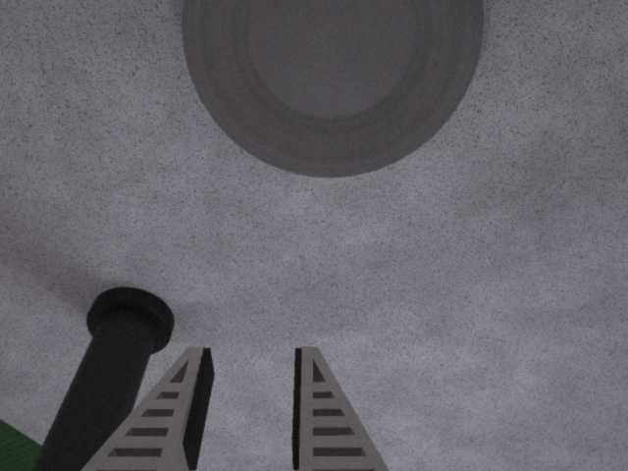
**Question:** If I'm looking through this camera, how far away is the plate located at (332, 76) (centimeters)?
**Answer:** About 41.0 centimeters

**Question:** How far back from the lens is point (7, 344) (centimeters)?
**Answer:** About 60.1 centimeters

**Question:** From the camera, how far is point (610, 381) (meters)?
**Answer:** About 0.636 meters

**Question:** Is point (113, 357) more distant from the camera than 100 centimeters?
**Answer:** No

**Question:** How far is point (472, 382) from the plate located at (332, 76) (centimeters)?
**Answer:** About 42.2 centimeters

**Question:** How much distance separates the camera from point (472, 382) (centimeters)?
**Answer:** About 63.8 centimeters

